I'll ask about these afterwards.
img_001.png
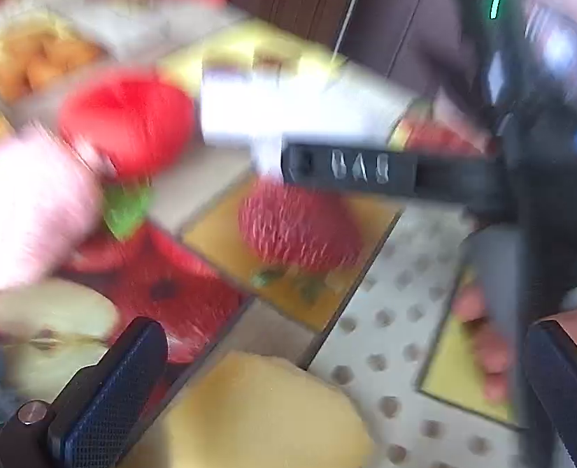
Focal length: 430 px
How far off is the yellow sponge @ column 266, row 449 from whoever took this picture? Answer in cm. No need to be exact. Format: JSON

{"estimate_cm": 12}

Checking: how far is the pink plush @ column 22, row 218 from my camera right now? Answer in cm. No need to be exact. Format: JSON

{"estimate_cm": 14}

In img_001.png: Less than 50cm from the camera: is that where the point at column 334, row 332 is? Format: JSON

{"estimate": true}

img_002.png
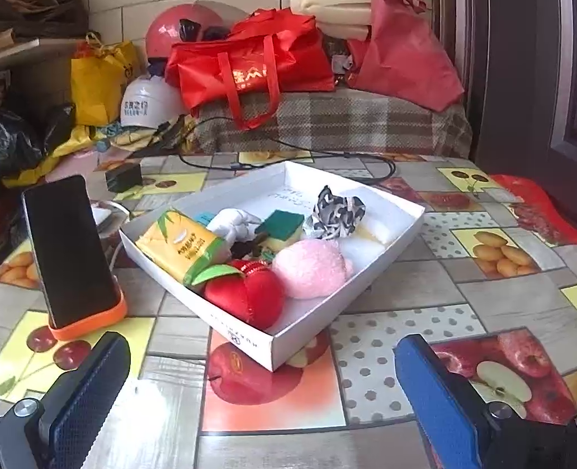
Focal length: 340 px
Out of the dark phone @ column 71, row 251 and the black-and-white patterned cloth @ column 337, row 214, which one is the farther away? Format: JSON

{"estimate": "black-and-white patterned cloth"}

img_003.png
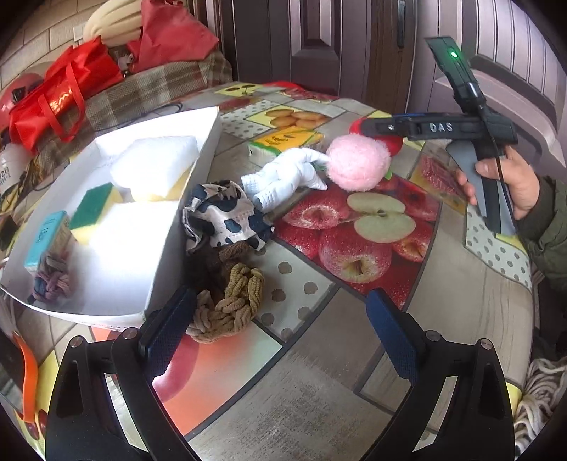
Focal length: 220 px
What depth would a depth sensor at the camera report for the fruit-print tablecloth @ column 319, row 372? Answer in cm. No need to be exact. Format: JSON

{"estimate_cm": 10}

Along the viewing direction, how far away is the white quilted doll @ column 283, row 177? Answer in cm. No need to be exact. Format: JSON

{"estimate_cm": 16}

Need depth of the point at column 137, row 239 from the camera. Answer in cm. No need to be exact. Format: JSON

{"estimate_cm": 15}

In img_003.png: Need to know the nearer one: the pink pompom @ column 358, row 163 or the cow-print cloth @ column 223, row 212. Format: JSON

{"estimate": "cow-print cloth"}

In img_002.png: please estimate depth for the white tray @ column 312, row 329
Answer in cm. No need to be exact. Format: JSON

{"estimate_cm": 27}

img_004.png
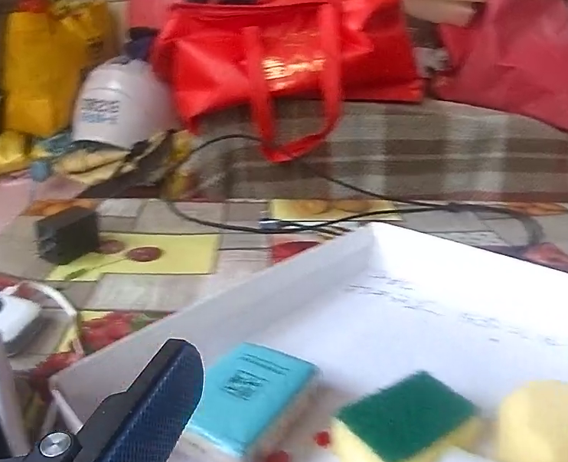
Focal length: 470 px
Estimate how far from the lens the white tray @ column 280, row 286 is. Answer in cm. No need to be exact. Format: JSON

{"estimate_cm": 32}

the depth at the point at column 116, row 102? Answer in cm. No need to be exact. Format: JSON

{"estimate_cm": 74}

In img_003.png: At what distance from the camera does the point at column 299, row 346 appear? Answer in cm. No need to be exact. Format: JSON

{"estimate_cm": 11}

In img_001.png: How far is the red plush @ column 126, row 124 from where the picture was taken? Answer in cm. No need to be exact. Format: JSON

{"estimate_cm": 18}

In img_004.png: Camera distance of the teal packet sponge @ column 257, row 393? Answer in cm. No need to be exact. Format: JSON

{"estimate_cm": 21}

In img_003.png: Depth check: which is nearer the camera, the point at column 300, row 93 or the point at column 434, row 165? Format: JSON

{"estimate": "point at column 434, row 165"}

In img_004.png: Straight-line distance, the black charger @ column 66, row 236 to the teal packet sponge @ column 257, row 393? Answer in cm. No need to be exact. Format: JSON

{"estimate_cm": 29}

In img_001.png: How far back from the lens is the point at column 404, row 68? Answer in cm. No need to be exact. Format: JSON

{"estimate_cm": 57}

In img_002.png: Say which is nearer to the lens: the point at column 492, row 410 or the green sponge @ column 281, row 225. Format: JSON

{"estimate": "point at column 492, row 410"}

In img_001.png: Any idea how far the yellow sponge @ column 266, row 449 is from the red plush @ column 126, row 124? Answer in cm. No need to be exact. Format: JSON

{"estimate_cm": 14}

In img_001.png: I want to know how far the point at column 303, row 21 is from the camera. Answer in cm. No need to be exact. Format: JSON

{"estimate_cm": 47}

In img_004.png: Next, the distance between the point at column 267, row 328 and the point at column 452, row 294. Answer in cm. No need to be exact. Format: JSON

{"estimate_cm": 15}

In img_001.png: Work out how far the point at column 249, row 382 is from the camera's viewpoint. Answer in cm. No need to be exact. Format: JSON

{"estimate_cm": 14}

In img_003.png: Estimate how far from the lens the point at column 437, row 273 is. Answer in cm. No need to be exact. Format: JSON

{"estimate_cm": 13}

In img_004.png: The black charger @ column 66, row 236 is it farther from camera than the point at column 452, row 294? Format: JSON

{"estimate": true}

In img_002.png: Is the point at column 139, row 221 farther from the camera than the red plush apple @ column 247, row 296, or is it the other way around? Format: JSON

{"estimate": "point at column 139, row 221"}

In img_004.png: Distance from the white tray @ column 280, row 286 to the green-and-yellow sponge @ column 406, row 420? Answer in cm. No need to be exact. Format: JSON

{"estimate_cm": 15}

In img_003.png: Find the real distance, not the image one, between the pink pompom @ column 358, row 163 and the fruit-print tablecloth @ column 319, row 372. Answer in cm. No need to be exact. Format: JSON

{"estimate_cm": 16}

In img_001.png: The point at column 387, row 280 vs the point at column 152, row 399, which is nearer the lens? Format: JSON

{"estimate": "point at column 152, row 399"}

